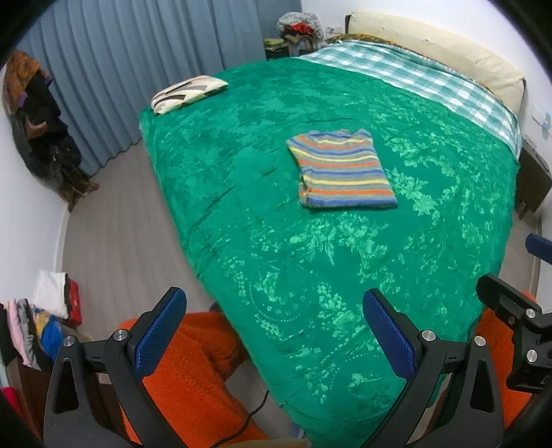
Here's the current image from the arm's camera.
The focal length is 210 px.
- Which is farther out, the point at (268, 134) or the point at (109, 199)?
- The point at (109, 199).
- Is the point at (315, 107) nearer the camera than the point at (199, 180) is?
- No.
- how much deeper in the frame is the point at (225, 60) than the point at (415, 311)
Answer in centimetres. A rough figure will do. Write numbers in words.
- One hundred forty-two centimetres.
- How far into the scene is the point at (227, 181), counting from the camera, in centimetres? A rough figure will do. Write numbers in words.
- Forty-five centimetres.
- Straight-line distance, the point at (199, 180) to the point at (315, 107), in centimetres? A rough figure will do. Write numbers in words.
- Forty-six centimetres.
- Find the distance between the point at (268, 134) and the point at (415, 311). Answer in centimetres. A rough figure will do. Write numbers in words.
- Fifty-three centimetres.
